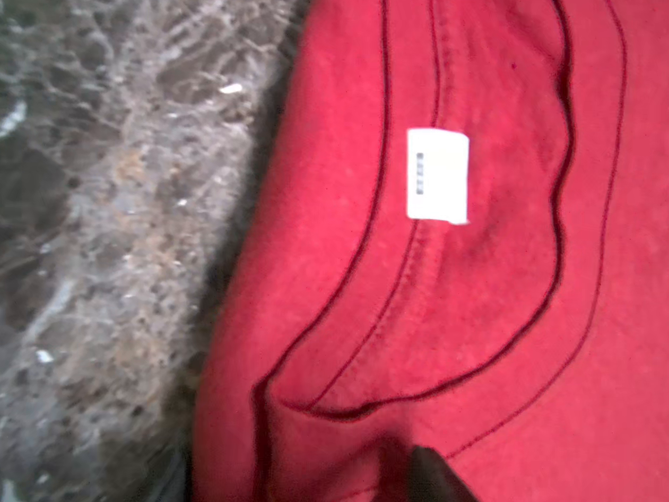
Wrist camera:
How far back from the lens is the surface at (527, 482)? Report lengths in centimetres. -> 10.6 cm
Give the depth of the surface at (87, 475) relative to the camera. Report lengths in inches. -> 3.3 in
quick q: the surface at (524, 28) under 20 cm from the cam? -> yep
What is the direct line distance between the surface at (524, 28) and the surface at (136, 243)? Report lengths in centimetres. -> 12.7 cm
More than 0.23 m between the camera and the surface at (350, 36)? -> nope
